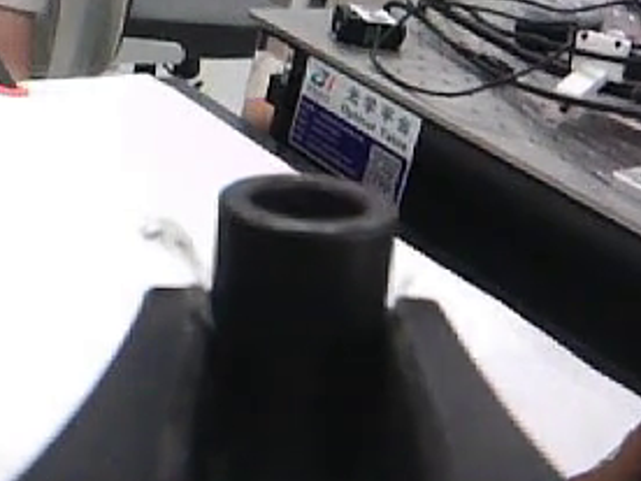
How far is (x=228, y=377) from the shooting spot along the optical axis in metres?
0.112

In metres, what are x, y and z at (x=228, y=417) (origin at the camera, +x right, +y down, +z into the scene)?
(-0.009, 0.017, 0.113)

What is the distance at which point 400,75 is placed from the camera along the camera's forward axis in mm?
769

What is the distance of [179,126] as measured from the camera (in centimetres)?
75.0

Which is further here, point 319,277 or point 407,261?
point 407,261

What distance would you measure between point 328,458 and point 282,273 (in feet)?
0.064

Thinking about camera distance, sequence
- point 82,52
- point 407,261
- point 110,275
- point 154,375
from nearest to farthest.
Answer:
point 154,375
point 110,275
point 407,261
point 82,52

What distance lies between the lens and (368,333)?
110 mm

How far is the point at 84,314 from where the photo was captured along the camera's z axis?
0.522 meters

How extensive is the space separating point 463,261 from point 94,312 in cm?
27.1

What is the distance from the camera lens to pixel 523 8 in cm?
90.1

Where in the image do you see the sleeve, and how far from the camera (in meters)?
(293, 356), 0.109 meters

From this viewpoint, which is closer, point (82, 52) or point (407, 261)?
point (407, 261)

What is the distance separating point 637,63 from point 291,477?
663 mm

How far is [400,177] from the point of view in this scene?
74.9 cm

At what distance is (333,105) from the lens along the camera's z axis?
78.9cm

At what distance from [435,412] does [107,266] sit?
1.591ft

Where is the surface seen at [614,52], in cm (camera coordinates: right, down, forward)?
(19.1, -12.2, 73.5)
